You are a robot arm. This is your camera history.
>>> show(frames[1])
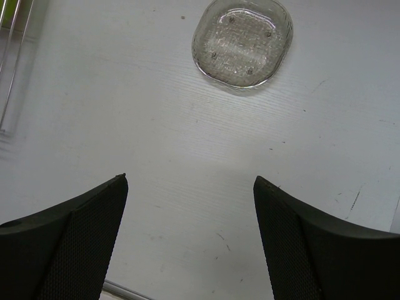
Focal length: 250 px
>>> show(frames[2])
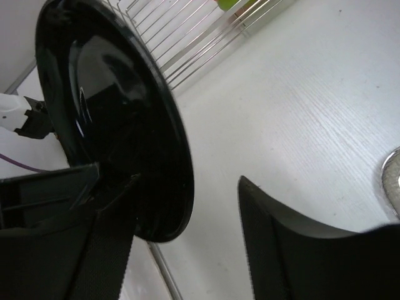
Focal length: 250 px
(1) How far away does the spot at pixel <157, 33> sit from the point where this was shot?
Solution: 587mm.
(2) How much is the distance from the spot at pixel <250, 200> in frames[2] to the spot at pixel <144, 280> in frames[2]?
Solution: They're about 472mm apart.
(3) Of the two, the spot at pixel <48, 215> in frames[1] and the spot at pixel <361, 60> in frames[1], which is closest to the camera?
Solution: Looks like the spot at pixel <48, 215> in frames[1].
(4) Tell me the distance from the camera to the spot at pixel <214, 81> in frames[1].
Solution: The depth is 402mm.
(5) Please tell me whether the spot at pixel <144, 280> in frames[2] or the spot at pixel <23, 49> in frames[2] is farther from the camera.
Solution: the spot at pixel <23, 49> in frames[2]
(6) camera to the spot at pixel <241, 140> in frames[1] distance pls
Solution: I'd say 392mm.
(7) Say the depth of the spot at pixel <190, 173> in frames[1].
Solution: The spot at pixel <190, 173> in frames[1] sits about 407mm away.
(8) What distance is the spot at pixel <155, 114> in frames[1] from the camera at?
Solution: Roughly 421mm from the viewpoint.
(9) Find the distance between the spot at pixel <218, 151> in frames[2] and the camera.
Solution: It's about 476mm away.
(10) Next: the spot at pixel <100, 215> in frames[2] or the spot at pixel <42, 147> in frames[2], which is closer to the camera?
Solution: The spot at pixel <100, 215> in frames[2] is closer to the camera.
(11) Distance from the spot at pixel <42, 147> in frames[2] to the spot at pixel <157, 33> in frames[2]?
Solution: My estimate is 458mm.
